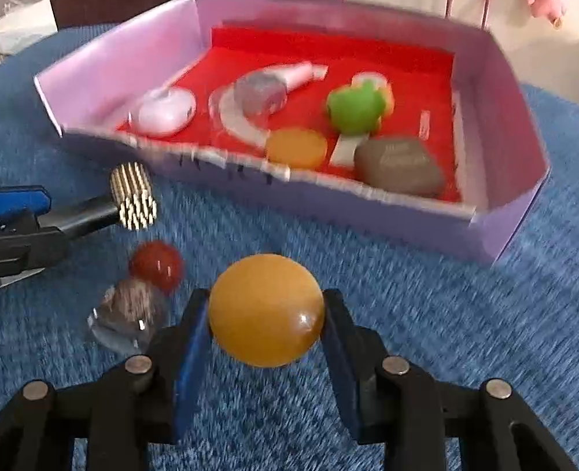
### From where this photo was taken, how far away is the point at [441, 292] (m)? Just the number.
0.162

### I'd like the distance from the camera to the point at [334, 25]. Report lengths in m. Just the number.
0.296

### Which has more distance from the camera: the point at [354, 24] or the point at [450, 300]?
point at [354, 24]

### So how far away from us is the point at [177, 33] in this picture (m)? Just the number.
0.313

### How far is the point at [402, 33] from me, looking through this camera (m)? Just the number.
0.279

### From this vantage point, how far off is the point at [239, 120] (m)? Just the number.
0.253

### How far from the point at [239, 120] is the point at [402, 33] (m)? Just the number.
0.178

